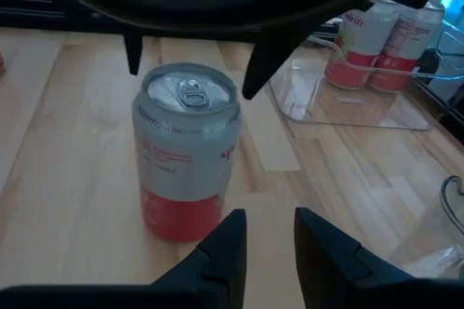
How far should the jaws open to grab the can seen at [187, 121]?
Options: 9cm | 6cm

6cm

